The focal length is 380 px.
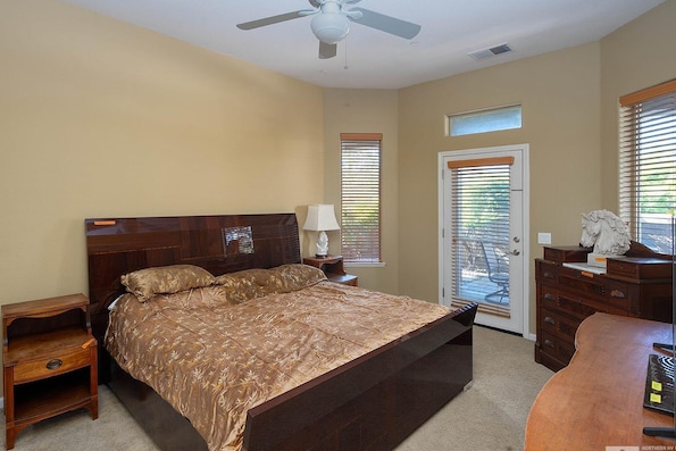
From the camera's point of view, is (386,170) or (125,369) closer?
(125,369)

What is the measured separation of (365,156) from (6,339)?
4056mm

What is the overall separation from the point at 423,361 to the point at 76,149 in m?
3.07

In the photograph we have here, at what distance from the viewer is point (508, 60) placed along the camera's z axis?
420 centimetres

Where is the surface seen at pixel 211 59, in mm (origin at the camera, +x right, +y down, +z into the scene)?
(-1277, -1676, 3853)

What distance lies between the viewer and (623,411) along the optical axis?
1.10 meters

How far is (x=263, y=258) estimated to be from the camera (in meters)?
4.12

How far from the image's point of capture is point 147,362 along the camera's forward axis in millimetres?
2275

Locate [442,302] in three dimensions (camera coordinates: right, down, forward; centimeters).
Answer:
(135, 100, 488)

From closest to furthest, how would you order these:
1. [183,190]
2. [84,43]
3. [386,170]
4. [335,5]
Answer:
[335,5], [84,43], [183,190], [386,170]

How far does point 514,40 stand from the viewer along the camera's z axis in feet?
12.1

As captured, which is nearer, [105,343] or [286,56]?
[105,343]

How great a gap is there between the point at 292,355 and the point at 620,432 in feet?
4.73

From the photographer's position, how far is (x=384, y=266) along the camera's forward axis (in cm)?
517

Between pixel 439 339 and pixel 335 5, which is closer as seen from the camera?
pixel 335 5

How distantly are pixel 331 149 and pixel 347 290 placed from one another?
2.19m

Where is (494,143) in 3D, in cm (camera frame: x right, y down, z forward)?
(180, -93, 437)

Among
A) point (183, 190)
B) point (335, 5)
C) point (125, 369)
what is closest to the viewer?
point (335, 5)

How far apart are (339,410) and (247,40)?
10.9 ft

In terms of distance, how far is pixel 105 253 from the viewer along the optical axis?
10.0ft

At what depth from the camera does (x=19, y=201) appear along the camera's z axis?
276cm

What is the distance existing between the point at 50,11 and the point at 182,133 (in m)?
1.26

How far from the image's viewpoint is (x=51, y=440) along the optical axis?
2.38 metres
